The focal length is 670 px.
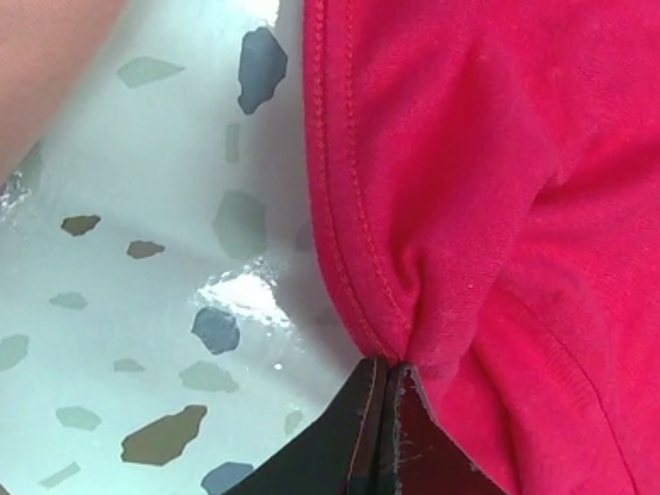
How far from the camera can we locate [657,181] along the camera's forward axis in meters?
0.207

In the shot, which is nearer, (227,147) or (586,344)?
(227,147)

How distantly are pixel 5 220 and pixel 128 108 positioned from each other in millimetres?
40

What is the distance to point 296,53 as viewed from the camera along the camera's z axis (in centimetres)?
17.7

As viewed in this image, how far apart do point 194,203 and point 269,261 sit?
0.086 ft

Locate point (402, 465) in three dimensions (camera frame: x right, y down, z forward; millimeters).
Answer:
(10, 29, 86)

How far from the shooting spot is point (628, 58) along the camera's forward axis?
198 mm

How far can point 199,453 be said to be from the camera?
0.206 m

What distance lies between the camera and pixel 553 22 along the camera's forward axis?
189mm

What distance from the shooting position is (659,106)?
0.206 m

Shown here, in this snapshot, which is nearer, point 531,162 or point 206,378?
point 531,162

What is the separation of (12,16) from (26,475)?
0.128 meters

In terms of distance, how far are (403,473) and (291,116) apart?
0.391ft

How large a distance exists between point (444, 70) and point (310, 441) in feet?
0.381

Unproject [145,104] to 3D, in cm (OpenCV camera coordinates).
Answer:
(-4.5, -3.5, 17.2)

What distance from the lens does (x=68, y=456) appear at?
196 millimetres

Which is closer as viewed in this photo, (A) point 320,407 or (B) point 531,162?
(B) point 531,162

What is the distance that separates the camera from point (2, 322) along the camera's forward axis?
18.0cm

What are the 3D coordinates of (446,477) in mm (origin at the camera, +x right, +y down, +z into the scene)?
(15, 29, 81)

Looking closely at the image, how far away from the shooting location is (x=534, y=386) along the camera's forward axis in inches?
8.08

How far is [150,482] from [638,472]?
0.610ft
